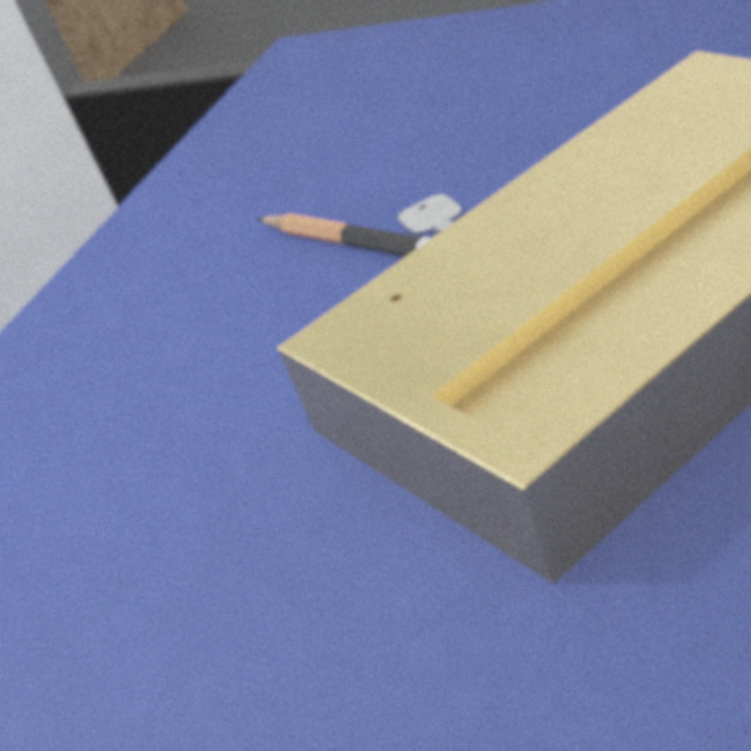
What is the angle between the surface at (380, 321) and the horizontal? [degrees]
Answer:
0°.
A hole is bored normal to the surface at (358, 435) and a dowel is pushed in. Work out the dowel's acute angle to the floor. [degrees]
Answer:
0°.
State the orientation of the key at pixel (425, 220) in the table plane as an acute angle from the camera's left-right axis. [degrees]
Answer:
66°.
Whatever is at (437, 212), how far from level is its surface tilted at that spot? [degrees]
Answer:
0°.
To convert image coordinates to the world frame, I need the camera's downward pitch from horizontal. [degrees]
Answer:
35°.
